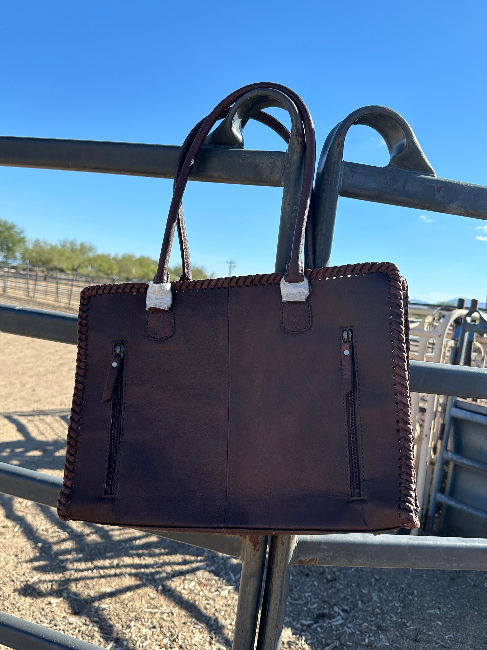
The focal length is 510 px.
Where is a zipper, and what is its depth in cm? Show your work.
Position in the image: (350, 409)
Opposite edges: (345, 329), (356, 498)
Size in pixels = √((356 - 345)² + (498 - 329)²) = 169 px
True size ≈ 17.9 cm
Depth = focal length × true size / size in pixels = 510 × 17.9 / 169 = 54.0 cm
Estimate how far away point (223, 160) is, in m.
0.647
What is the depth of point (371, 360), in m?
0.545
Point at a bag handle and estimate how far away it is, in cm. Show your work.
Position in the image: (193, 154)
Opposite edges: (159, 283), (300, 97)
Size in pixels = √((300 - 159)² + (283 - 97)²) = 233 px
True size ≈ 27.0 cm
Depth = focal length × true size / size in pixels = 510 × 27.0 / 233 = 59.1 cm
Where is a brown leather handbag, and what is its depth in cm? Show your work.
Position in the image: (243, 392)
Opposite edges: (67, 440), (405, 346)
Size in pixels = √((405 - 67)² + (440 - 346)²) = 351 px
True size ≈ 38.6 cm
Depth = focal length × true size / size in pixels = 510 × 38.6 / 351 = 56.1 cm
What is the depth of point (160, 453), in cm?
58.6
